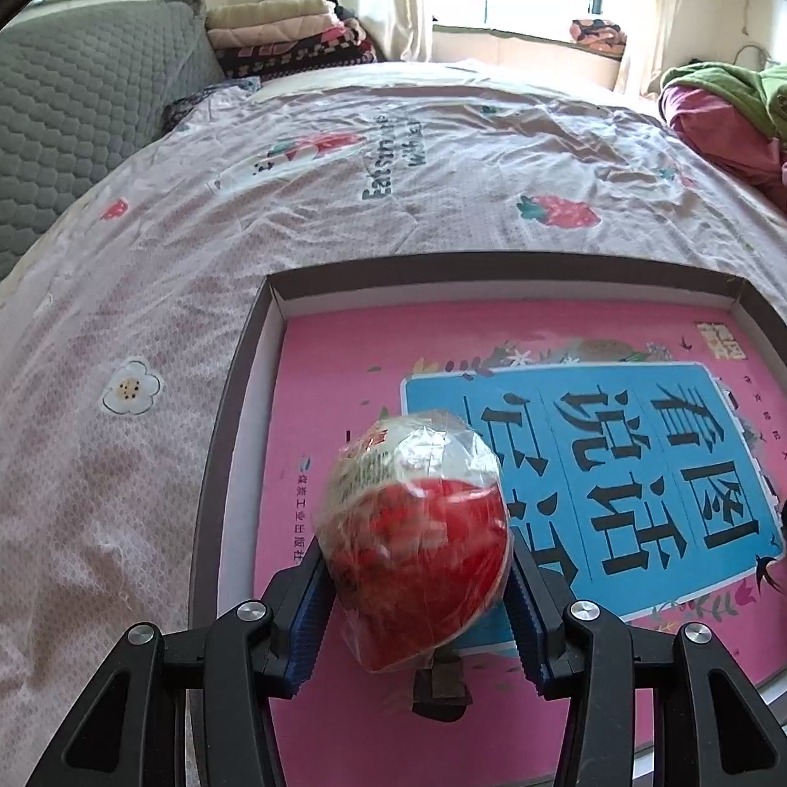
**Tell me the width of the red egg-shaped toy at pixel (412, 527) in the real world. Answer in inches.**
1.8 in

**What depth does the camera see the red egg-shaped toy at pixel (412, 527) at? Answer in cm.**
8.2 cm

